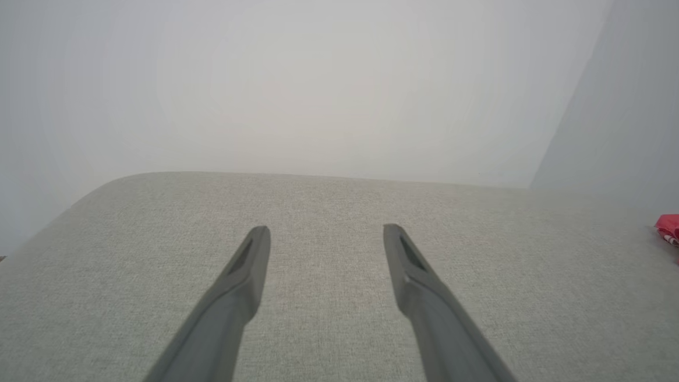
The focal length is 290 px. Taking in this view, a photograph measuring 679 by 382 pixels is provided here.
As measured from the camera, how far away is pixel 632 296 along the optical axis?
12.17 inches

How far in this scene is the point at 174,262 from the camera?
0.950 ft

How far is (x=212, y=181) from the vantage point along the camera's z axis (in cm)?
46.8

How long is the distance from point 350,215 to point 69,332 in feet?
0.987

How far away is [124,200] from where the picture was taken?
40.2 centimetres

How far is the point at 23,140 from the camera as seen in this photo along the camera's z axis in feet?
1.960

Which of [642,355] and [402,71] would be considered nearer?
[642,355]

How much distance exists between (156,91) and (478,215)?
666 mm

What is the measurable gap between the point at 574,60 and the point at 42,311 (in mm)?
1012

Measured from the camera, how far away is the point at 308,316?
248 mm

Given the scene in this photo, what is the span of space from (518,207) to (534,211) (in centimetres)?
2.3

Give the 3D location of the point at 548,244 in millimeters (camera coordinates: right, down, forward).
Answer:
(273, 69, 374)

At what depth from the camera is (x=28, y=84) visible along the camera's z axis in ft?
1.796

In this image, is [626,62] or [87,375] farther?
[626,62]

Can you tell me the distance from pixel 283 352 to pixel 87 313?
17.4cm

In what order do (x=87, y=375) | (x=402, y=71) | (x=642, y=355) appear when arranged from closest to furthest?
(x=87, y=375), (x=642, y=355), (x=402, y=71)

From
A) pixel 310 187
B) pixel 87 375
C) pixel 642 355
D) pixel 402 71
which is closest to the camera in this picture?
pixel 87 375

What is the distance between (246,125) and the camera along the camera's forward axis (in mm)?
646

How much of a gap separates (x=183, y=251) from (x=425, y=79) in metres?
0.592

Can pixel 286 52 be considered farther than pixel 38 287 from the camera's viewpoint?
Yes

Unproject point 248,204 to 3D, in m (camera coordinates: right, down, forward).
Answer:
(-0.127, 0.019, 0.399)

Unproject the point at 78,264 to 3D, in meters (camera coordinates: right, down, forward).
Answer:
(-0.272, 0.077, 0.283)

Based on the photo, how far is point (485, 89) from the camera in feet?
2.205
